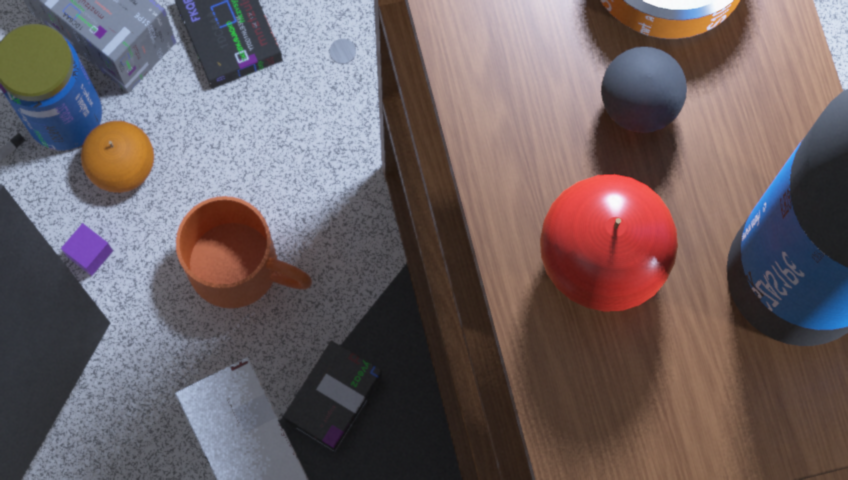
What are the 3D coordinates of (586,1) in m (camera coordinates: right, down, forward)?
(0.086, -0.127, 0.919)

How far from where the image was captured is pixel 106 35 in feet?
4.740

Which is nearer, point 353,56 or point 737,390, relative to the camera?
point 737,390

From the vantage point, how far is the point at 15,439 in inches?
50.50

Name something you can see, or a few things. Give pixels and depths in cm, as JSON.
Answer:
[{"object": "jar", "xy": [48, 86], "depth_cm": 136.9}, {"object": "mug", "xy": [232, 253], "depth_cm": 147.4}]

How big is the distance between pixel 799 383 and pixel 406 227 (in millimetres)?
642

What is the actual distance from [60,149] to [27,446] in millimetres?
291

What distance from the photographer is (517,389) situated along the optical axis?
0.865 m

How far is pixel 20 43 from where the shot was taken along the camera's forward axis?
1.379m

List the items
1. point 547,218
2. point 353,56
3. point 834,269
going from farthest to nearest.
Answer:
point 353,56 > point 547,218 > point 834,269

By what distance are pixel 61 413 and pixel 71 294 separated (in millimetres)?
228

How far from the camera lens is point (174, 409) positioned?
1.444m

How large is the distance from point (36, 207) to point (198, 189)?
0.139 meters

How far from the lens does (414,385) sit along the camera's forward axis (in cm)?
145.0

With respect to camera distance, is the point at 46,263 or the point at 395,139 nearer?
the point at 46,263

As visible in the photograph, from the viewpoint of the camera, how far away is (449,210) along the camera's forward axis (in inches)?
42.67

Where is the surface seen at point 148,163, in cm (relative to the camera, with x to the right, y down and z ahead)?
(-23.2, -6.5, 145.9)

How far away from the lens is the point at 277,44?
1505mm
